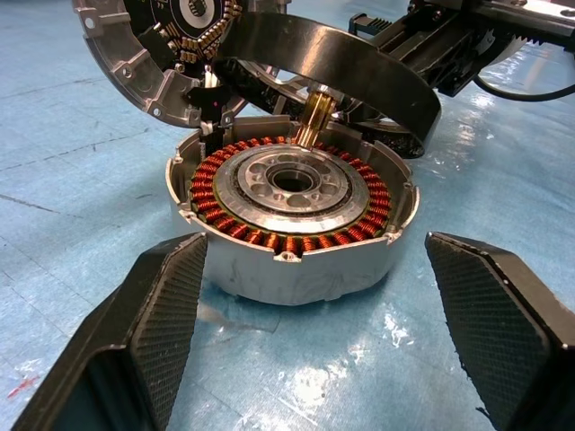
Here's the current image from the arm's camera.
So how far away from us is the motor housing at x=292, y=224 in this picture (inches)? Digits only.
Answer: 4.5
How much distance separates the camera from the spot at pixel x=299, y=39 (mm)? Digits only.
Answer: 99
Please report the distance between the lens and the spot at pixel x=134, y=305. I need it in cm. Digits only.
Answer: 6.5
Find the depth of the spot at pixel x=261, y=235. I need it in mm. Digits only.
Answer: 112
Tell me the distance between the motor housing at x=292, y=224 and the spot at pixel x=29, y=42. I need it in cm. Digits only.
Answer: 32.6
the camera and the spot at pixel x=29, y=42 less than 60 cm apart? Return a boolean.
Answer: True
